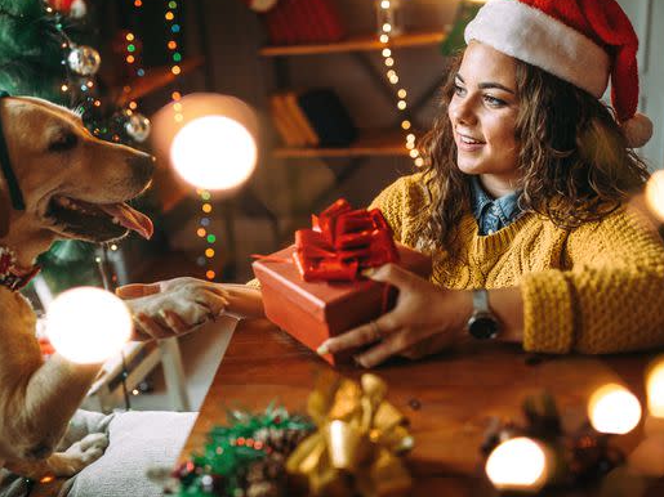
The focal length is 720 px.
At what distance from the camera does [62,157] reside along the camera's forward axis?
1219 mm

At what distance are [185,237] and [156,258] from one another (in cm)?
22

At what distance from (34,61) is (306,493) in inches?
65.9

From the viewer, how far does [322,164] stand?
408 cm

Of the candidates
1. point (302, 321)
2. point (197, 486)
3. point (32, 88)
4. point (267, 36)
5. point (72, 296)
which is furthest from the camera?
point (267, 36)

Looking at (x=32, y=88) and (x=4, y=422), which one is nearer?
(x=4, y=422)

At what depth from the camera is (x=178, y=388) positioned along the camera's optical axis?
2390mm

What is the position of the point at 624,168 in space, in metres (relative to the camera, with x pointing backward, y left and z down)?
(-1.37, -0.55, -0.15)

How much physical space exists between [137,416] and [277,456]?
86cm

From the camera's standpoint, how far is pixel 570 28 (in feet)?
4.17

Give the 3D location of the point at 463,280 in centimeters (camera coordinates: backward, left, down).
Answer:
(-141, -26, 6)

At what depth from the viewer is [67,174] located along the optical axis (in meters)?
1.23

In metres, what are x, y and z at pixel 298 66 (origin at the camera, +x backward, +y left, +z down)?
(-3.94, 0.18, -1.00)

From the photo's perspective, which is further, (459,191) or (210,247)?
(210,247)

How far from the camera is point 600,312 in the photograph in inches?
40.0

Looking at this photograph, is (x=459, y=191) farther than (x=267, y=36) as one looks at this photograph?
No

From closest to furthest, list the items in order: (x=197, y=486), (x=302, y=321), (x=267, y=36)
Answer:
(x=197, y=486) < (x=302, y=321) < (x=267, y=36)

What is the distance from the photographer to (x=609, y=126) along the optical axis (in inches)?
53.6

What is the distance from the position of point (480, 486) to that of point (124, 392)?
1736 millimetres

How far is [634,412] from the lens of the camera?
901 mm

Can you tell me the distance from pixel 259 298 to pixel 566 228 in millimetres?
561

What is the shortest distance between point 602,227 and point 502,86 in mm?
317

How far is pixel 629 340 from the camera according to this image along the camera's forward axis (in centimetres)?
102
